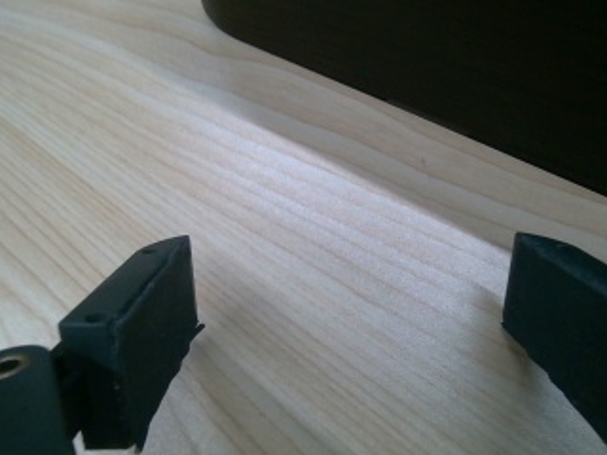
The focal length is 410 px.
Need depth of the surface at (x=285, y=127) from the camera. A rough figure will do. It's 14 cm away.
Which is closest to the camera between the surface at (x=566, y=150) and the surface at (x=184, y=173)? The surface at (x=566, y=150), I think.
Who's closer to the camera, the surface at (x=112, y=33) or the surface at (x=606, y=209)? I'd say the surface at (x=606, y=209).
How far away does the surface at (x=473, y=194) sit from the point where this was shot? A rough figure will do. Approximately 12 cm.
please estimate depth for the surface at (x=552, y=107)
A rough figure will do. The camera is 11 cm from the surface at (x=552, y=107).
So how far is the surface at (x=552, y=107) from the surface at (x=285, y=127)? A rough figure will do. 8 cm or so.
